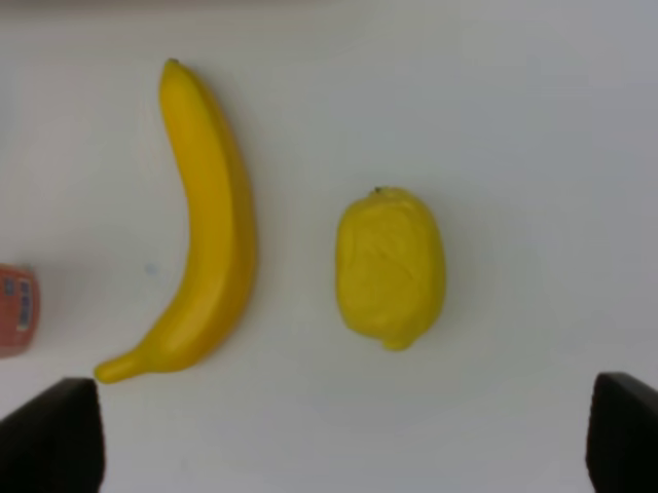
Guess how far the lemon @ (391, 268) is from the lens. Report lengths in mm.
The depth is 307 millimetres.
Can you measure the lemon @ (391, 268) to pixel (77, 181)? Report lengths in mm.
It comes to 214 millimetres.
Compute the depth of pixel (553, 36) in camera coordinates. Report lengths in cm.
Estimated at 38.7 centimetres.
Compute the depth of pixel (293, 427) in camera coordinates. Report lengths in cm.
Maybe 34.8 centimetres.
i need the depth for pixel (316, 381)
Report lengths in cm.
I'd say 35.2 centimetres.
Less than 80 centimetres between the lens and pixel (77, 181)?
Yes
